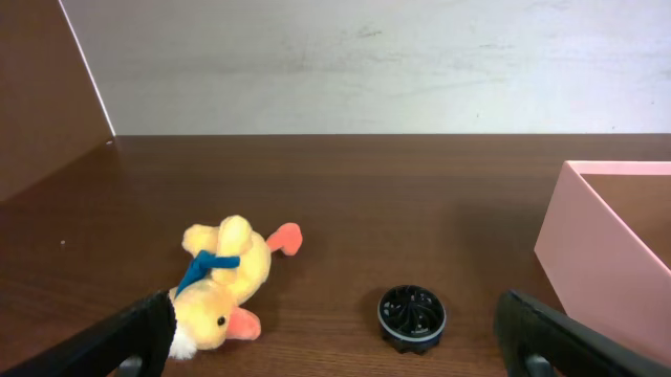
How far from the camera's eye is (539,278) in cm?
31.6

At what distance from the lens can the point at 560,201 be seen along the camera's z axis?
0.985 feet

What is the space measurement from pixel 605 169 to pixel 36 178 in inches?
29.70

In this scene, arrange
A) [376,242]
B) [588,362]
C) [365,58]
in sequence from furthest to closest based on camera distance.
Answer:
[365,58], [376,242], [588,362]

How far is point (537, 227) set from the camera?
0.377 metres

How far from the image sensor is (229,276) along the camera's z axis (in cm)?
27.2

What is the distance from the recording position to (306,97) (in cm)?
60.5

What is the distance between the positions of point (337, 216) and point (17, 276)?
13.76 inches

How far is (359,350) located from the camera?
0.264m

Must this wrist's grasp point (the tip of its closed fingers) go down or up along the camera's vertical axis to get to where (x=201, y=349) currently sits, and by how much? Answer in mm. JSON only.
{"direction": "down", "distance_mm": 85}

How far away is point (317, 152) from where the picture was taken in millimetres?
571

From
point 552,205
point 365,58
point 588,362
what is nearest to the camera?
point 588,362

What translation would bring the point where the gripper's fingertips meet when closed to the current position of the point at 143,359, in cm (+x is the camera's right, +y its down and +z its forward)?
(-4.7, 0.8, -1.3)

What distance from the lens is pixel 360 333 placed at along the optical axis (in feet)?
0.909

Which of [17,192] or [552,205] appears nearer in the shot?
[552,205]

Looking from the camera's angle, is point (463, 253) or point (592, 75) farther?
point (592, 75)

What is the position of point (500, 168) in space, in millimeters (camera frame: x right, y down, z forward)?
(237, -31, 492)

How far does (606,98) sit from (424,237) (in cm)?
42.8

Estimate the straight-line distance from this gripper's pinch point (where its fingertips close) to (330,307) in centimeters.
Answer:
21.8

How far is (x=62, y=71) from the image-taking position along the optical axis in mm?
585

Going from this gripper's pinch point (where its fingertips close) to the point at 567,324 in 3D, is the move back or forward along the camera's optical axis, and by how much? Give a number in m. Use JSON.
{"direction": "back", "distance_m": 0.025}

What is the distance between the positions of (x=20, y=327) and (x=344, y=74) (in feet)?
1.683

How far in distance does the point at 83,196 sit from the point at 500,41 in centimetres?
66.8

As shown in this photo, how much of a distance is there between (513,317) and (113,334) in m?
0.093

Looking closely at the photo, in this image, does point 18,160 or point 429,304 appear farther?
point 18,160

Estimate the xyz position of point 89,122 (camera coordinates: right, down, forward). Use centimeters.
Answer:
(-46.8, -12.7, 63.6)

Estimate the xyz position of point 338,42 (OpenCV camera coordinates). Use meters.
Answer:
(0.001, -0.239, 0.550)
